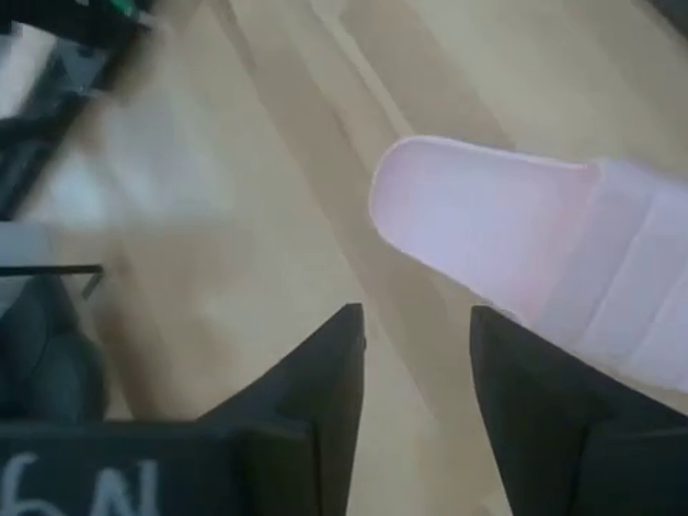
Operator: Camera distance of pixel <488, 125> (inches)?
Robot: Around 11.1 inches
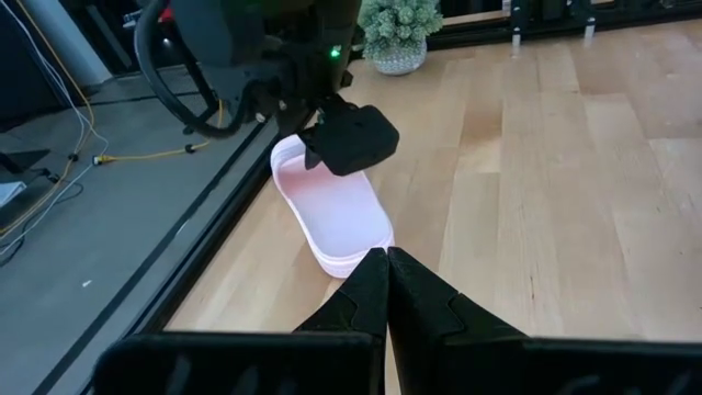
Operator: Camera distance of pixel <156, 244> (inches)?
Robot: Around 74.9 inches
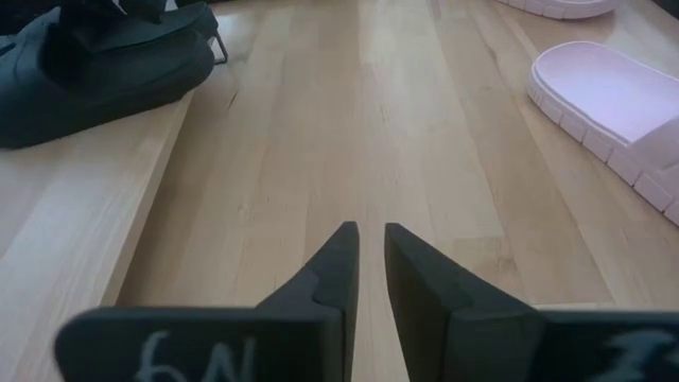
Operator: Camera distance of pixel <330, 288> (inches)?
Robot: Around 2.6 inches
